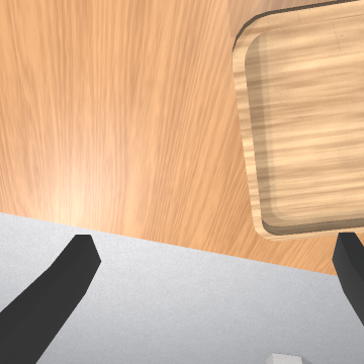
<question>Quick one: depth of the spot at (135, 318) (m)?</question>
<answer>It's roughly 1.685 m from the lens.</answer>
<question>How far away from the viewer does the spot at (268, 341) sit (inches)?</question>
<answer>The spot at (268, 341) sits about 67.9 in away.</answer>
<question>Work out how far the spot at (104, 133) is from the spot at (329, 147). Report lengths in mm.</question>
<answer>It comes to 149 mm.</answer>
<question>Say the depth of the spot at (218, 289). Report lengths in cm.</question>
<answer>Roughly 144.5 cm.</answer>
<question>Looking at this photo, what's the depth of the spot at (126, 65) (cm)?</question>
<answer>The camera is 17.2 cm from the spot at (126, 65).</answer>
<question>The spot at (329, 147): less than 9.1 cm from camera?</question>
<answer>no</answer>
